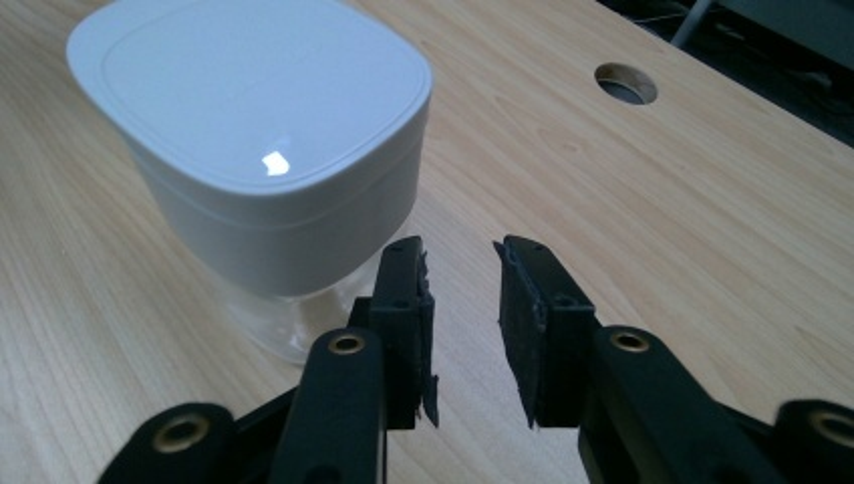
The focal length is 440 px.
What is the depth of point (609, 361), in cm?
6.6
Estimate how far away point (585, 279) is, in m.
0.230
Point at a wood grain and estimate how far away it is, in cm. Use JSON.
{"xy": [683, 194], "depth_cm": 27.5}
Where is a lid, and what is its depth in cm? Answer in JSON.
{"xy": [258, 89], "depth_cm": 10.4}
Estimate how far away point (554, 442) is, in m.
0.183
